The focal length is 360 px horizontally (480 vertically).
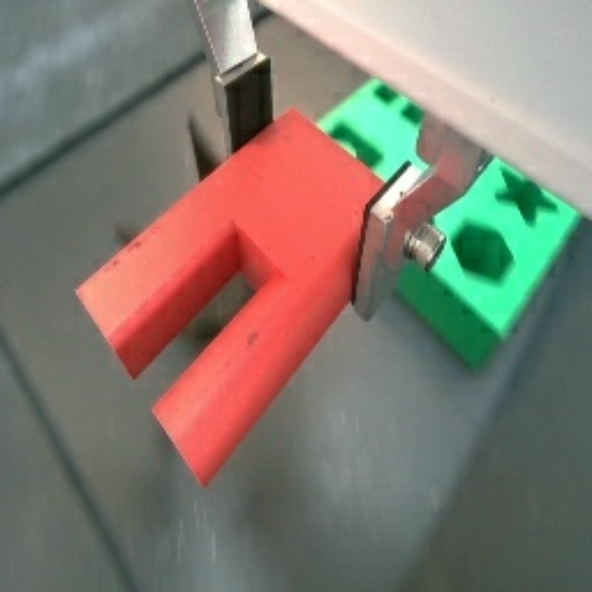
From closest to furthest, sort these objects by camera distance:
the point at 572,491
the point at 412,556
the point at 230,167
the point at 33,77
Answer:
the point at 230,167, the point at 572,491, the point at 412,556, the point at 33,77

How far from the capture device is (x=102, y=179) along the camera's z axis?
419 mm

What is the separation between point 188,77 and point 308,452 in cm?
42.0

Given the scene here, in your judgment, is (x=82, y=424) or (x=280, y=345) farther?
(x=82, y=424)

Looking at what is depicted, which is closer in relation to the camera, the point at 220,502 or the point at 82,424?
the point at 220,502

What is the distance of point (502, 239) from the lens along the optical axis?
31.2cm

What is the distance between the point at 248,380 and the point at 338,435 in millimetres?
197

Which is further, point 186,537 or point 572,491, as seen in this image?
point 186,537

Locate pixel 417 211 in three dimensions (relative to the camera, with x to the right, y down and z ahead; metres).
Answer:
(0.039, -0.019, 0.109)

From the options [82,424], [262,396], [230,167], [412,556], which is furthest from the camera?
[82,424]

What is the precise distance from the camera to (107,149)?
0.441 metres

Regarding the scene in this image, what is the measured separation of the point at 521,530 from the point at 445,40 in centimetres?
23.9

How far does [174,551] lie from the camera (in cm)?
25.6

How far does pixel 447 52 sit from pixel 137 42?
1.705 ft

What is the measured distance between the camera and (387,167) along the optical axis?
34.9cm

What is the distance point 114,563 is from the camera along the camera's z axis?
0.245m

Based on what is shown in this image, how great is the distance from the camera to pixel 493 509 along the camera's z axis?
236 millimetres

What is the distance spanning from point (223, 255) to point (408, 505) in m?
0.217

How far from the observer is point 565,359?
281 millimetres

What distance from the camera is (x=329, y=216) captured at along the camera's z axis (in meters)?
0.136

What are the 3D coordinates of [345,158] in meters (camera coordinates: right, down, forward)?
(0.024, -0.043, 0.150)

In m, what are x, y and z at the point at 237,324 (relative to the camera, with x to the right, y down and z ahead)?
(-0.017, 0.007, 0.120)

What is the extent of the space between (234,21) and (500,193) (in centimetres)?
30.0
